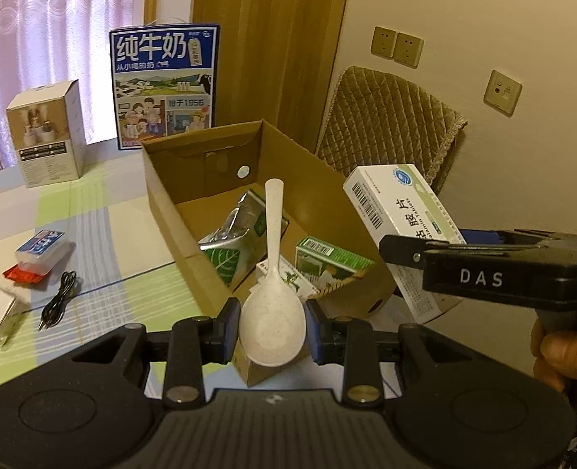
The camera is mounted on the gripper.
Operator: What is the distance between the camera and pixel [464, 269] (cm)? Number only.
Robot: 11.9
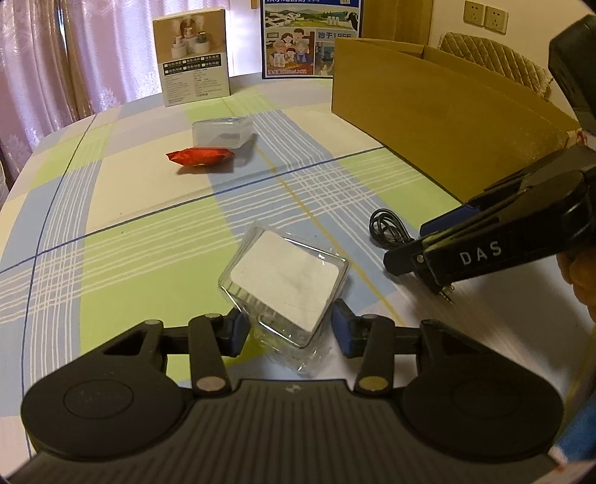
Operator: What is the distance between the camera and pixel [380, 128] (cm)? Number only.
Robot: 32.9
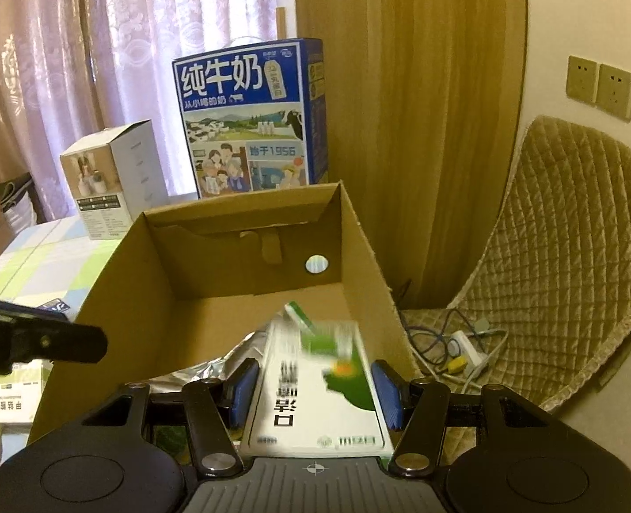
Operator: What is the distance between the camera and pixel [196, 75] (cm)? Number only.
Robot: 43.0
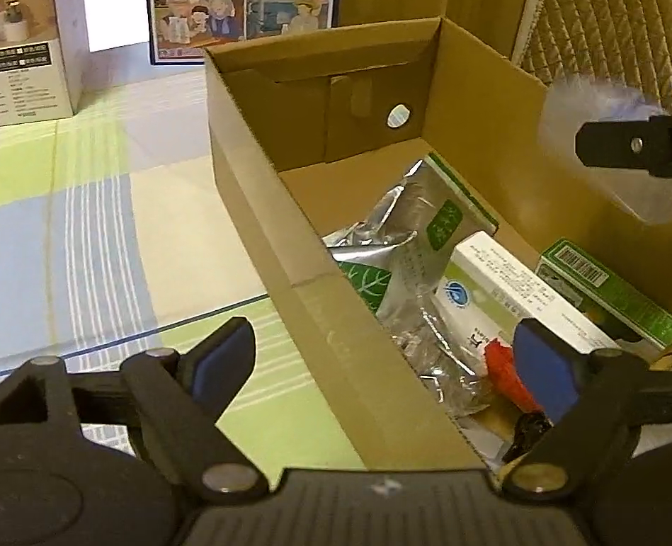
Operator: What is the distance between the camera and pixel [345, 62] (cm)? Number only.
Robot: 39.4
